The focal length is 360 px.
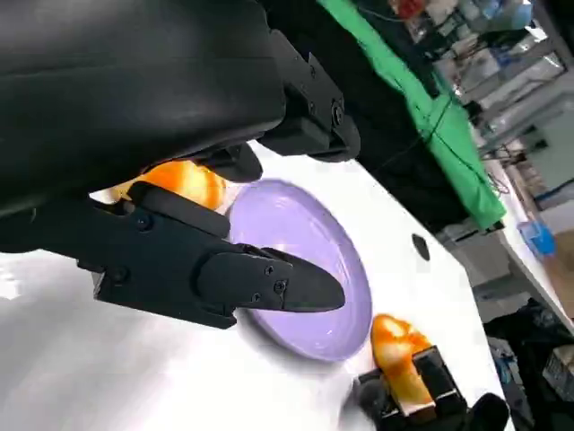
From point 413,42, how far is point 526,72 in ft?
17.26

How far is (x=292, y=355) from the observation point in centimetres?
31.7

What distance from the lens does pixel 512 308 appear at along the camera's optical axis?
4.707 feet

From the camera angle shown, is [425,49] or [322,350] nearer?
[322,350]

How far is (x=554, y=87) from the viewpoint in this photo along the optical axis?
1.31 metres

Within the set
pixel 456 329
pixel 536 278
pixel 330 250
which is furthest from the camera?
pixel 536 278

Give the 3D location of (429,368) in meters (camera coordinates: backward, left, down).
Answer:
(-0.297, -0.116, 0.129)

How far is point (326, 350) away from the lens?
0.33m

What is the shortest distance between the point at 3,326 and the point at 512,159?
580.8cm

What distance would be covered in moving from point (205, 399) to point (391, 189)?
0.80m

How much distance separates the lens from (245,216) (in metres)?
0.35

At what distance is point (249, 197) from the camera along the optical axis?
35.6cm

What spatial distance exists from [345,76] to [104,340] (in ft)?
2.42

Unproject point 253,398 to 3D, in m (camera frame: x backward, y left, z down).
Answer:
(-0.268, 0.029, 0.139)

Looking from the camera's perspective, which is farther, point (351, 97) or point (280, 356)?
point (351, 97)

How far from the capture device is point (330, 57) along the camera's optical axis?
778 mm

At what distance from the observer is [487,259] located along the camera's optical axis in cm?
110.0

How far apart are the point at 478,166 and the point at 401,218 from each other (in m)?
0.48

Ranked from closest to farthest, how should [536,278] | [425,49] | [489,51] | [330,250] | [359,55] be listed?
1. [330,250]
2. [359,55]
3. [536,278]
4. [425,49]
5. [489,51]

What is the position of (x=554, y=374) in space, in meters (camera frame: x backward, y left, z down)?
(-1.348, -1.015, 0.612)

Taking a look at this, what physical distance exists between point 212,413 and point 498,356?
1.46 metres

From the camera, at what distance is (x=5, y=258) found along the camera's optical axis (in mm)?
201

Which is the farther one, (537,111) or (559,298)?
(537,111)
